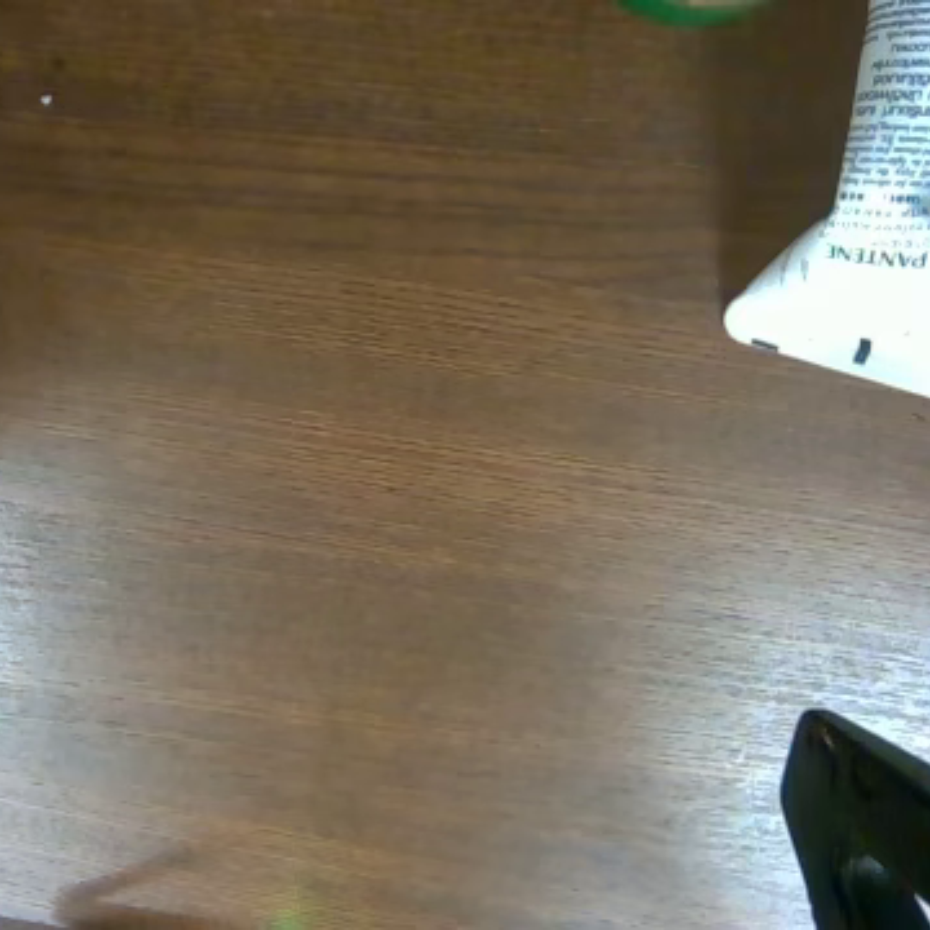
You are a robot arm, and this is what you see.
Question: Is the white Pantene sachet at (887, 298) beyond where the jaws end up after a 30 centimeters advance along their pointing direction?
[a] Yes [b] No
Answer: [b]

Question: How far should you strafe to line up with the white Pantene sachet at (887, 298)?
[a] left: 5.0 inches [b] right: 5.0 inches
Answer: [b]

